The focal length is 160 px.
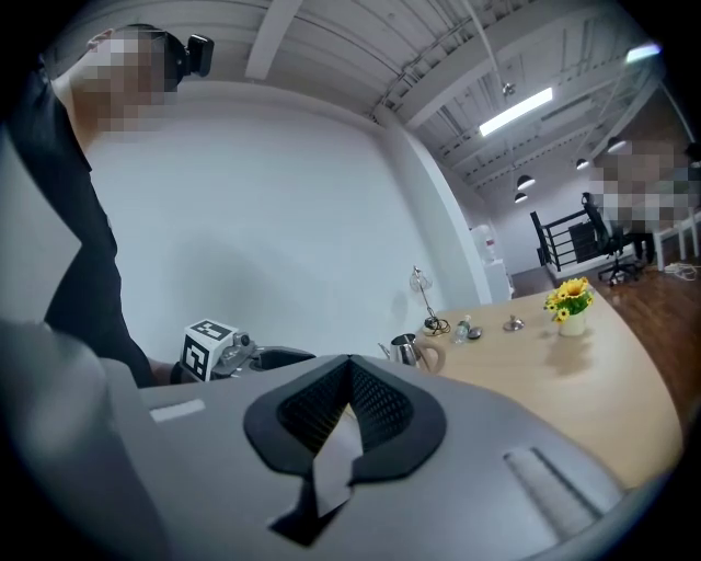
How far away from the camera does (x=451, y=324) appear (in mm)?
861

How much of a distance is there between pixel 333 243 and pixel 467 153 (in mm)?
3513

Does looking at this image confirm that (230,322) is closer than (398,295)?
Yes

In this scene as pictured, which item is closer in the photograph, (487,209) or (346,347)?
(346,347)

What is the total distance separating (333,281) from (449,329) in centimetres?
66.4

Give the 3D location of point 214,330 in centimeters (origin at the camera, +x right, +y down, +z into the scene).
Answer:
(-20.8, 8.2, 20.2)

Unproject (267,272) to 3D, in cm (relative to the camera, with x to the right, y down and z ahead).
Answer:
(-32.6, -1.6, 60.3)

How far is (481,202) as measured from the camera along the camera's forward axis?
447.9 cm

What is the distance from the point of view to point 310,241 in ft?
2.44

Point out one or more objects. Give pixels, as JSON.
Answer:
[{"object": "tea bag", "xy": [334, 460]}]

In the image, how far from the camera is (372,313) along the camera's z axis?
2.746ft

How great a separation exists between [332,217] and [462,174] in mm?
4960

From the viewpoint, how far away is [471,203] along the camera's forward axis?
3510 millimetres

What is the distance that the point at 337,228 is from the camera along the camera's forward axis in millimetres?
857

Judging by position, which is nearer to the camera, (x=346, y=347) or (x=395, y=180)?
(x=346, y=347)

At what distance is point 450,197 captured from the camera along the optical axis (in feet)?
4.75

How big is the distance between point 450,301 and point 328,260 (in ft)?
3.98

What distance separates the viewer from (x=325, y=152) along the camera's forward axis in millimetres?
972
